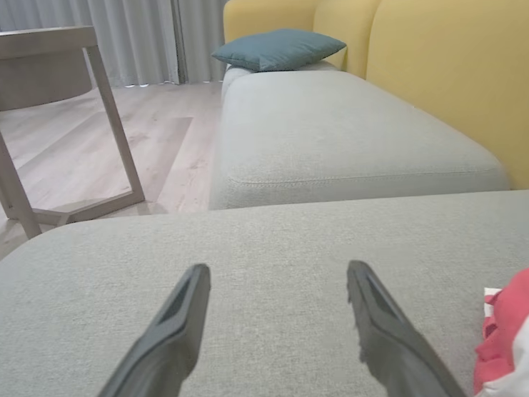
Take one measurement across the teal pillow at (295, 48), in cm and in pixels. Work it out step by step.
Real span ≈ 62.9 cm
Edges: (214, 52), (344, 47)
Span in the image = √((344 − 214)² + (52 − 47)²) = 130 px
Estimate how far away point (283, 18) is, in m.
2.440
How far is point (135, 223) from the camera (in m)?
0.436
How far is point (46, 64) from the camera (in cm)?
79.2
